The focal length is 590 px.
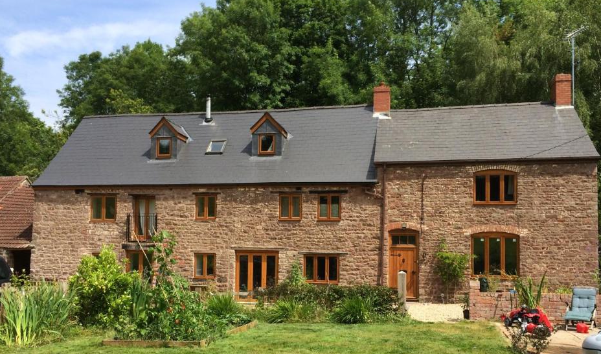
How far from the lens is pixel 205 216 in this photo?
23.8 meters

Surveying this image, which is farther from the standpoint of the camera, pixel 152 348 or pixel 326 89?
pixel 326 89

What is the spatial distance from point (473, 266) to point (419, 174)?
152 inches

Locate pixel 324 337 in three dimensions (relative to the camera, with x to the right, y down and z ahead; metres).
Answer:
(0.54, 3.55, 13.10)

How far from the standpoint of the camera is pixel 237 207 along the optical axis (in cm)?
2350

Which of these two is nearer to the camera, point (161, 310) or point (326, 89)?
point (161, 310)

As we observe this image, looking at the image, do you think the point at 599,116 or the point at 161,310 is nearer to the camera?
the point at 161,310

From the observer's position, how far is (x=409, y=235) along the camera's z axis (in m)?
22.1

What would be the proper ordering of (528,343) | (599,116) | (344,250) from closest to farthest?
(528,343)
(344,250)
(599,116)

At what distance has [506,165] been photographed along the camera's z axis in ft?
70.0

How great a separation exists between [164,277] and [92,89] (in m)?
37.9

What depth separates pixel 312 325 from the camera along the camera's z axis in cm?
1495

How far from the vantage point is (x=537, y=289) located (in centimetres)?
1915

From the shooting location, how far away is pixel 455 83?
36.3 metres

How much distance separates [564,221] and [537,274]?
2.08 m

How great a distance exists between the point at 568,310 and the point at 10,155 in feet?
148

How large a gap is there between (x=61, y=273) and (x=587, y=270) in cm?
2027

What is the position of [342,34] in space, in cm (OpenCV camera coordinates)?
(297, -1015, 4217)

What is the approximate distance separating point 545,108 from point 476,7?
21023 mm

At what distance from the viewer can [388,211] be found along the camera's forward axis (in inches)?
870

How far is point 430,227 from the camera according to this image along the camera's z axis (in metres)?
21.8

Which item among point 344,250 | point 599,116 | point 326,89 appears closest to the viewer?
point 344,250

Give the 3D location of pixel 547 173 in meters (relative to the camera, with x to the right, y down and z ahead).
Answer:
(8.70, -0.12, 21.02)
